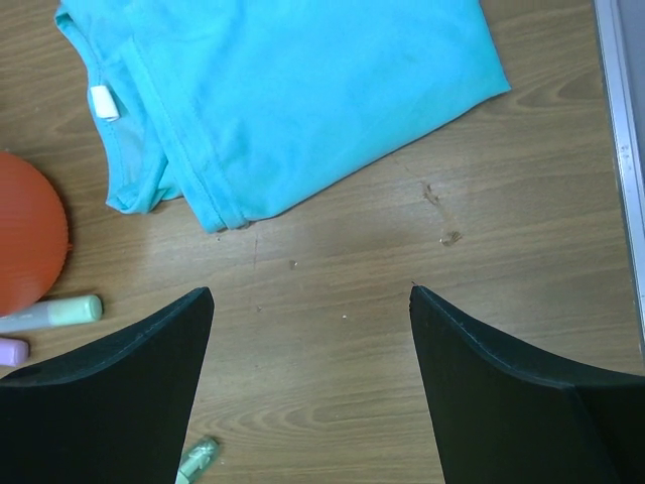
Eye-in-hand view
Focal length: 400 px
### Where along the depth axis is the orange-red bowl, counting from the camera? Answer in a sentence.
Seen from the camera, the orange-red bowl lies at a depth of 0.293 metres.

### Find a folded teal shirt and give the pixel.
[292, 91]

### At which pixel can you see a green highlighter, and how far away, in metres?
[60, 312], 0.341 metres

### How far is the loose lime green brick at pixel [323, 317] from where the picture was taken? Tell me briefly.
This photo doesn't show any loose lime green brick.

